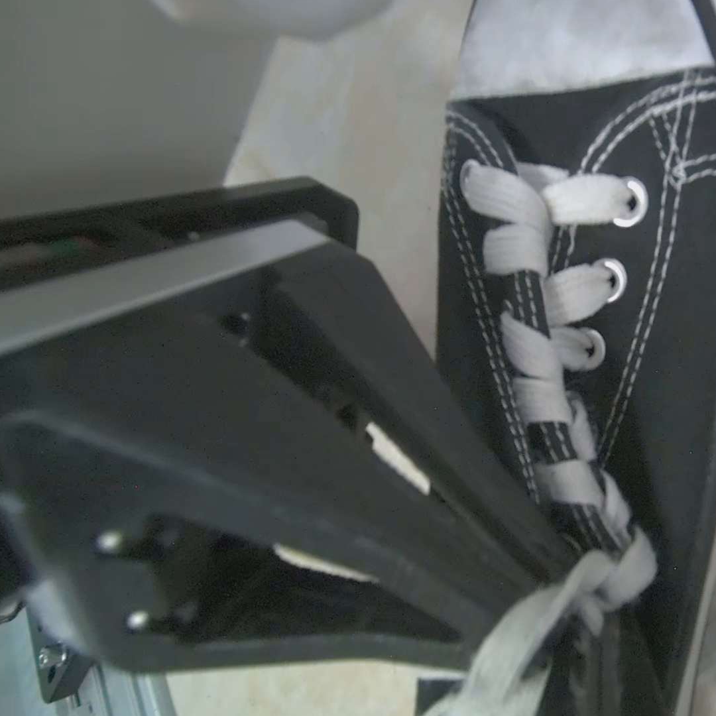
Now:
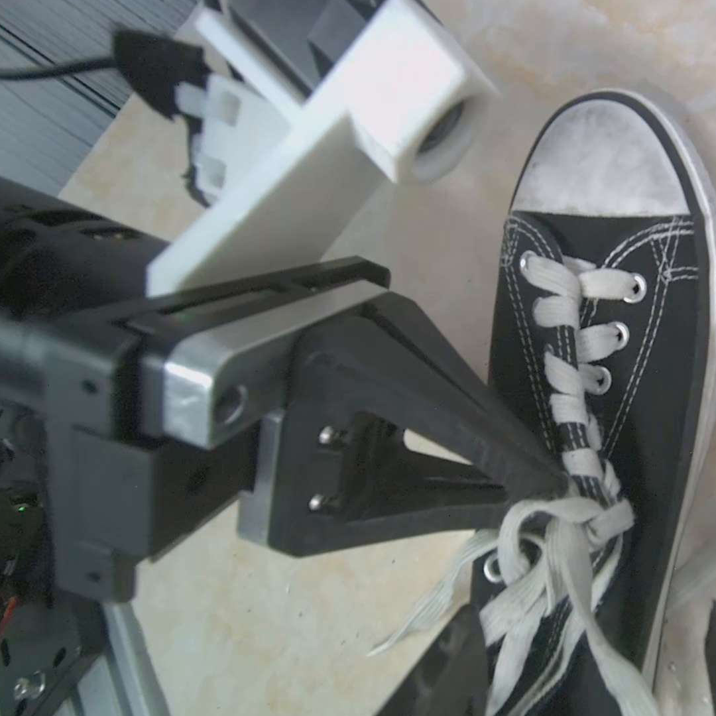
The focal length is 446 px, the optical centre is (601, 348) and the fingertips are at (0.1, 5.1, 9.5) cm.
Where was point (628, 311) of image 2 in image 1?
[623, 239]
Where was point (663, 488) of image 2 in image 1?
[686, 512]
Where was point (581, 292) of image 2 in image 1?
[549, 217]
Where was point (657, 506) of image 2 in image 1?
[679, 538]
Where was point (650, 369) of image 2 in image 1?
[658, 328]
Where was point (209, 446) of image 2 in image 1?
out of view
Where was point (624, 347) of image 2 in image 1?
[620, 296]
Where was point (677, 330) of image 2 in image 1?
[698, 261]
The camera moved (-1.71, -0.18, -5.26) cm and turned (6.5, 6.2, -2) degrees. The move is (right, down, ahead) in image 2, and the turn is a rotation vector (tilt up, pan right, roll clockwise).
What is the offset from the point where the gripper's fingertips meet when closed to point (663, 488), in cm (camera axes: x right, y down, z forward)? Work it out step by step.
Match in image 1: (686, 512)
Lens distortion: small
With the camera's turn undone = (686, 512) rotated by (-6.5, -6.2, 2) degrees = (633, 572)
Disparity in y = 572 − 488 = 84 px
Pixels from centre = 572 − 348 = 224 px
Depth = (focal length × move down − pixels from centre × move ahead) / disparity = (446 × (-0.18) − 224 × (-5.26)) / 84 = (-80.28 − (-1178.24)) / 84 = 1097.96 / 84 = 13.1 cm
Right of the camera ≈ 1.8 cm
Down from the camera ≈ 3.8 cm
Offset = (right, down, depth) − fingertips = (1.8, 3.8, 13.1) − (0.1, 5.1, 9.5) = (1.7, -1.3, 3.6) cm
Between the fingers? no
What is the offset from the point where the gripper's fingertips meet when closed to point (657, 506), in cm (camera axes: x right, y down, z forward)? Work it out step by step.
Match in image 1: (679, 538)
Lens distortion: small
With the camera's turn undone = (679, 538) rotated by (-6.5, -6.2, 2) degrees = (625, 600)
Disparity in y = 600 − 506 = 94 px
Pixels from centre = 600 − 348 = 252 px
Depth = (focal length × move down − pixels from centre × move ahead) / disparity = (446 × (-0.18) − 252 × (-5.26)) / 94 = (-80.28 − (-1325.52)) / 94 = 1245.24 / 94 = 13.2 cm
Right of the camera ≈ 1.7 cm
Down from the camera ≈ 4.4 cm
Offset = (right, down, depth) − fingertips = (1.7, 4.4, 13.2) − (0.1, 5.1, 9.5) = (1.6, -0.7, 3.7) cm
Between the fingers? no
